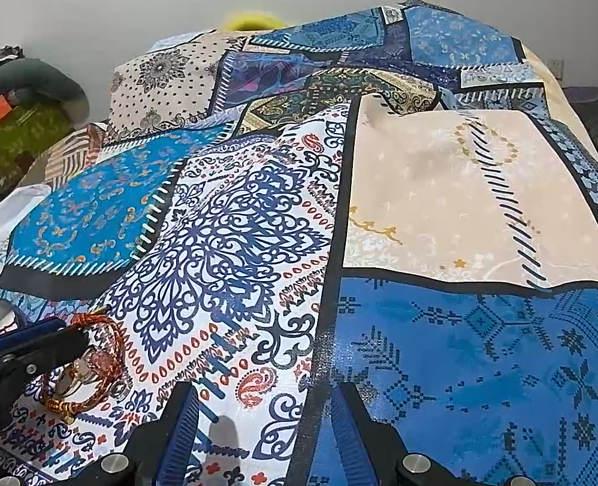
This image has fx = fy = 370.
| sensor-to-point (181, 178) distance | 31.7 cm. |
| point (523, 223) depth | 18.9 cm. |
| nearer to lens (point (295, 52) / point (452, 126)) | Point (452, 126). |
